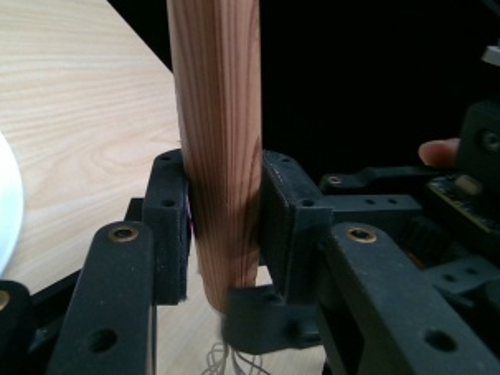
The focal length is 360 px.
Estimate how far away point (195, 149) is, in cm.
9.1
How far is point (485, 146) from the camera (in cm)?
14.0
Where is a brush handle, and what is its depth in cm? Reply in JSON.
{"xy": [213, 9], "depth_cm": 7.3}
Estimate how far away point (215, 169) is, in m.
0.090
